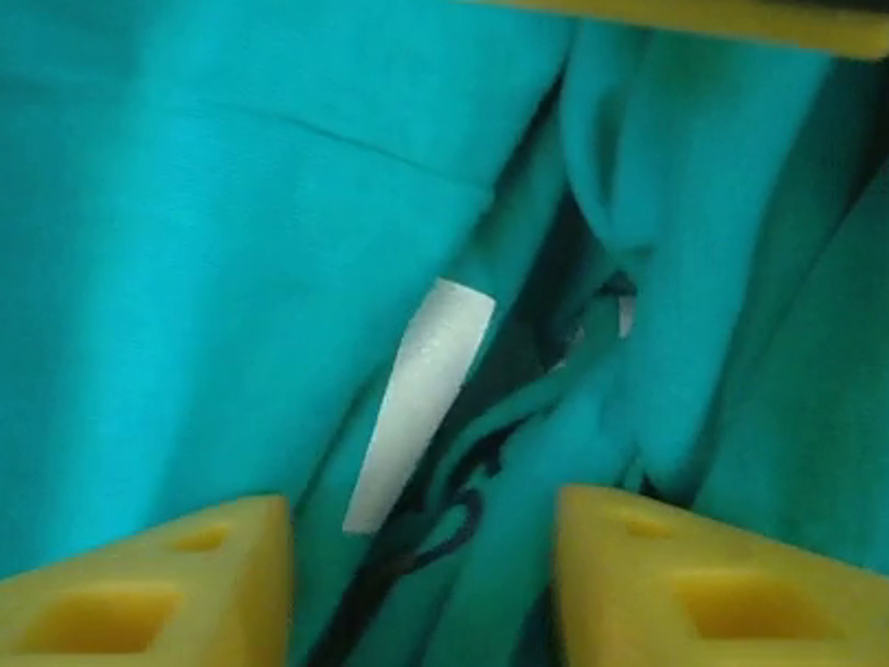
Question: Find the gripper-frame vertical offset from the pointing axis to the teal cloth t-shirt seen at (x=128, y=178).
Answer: Go 2.9 cm up.

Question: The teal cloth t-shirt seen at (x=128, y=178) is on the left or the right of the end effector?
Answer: Pretty sure it's left.

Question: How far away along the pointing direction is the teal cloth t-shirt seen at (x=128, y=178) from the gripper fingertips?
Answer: 3.0 cm along the approach axis.

